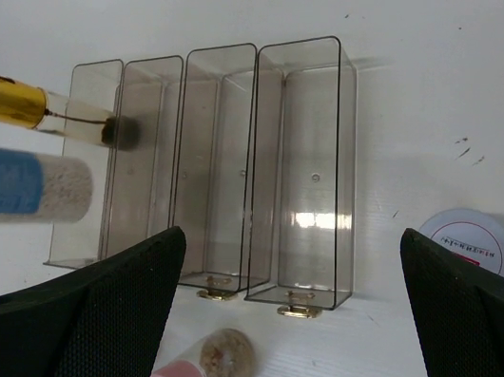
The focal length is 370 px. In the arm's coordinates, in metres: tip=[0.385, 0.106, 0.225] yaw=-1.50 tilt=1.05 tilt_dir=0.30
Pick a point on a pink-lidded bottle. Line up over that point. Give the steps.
Pink-lidded bottle: at (216, 367)
Spot straight below the gripper: (383, 236)
Offset right in the image ≈ -0.143 m
Offset up in the image ≈ -0.117 m
Image right, in the arm's axes = (cos(yaw), sin(yaw)) = (cos(-1.50), sin(-1.50)) = (0.071, -0.997)
Image up, in the arm's axes = (-sin(yaw), cos(yaw)) = (0.997, 0.071)
Move = offset right * image right + offset up * image up = -0.143 * (0.071, -0.997) + (-0.117) * (0.997, 0.071) = (-0.127, 0.134) m
Target = tip + move = (0.385, 0.106) + (-0.127, 0.134) = (0.258, 0.240) m
Distance to move = sqrt((-0.127)^2 + 0.134^2) = 0.185 m
Lined up to begin with (within 0.02 m)? 0.185 >= 0.02, so no
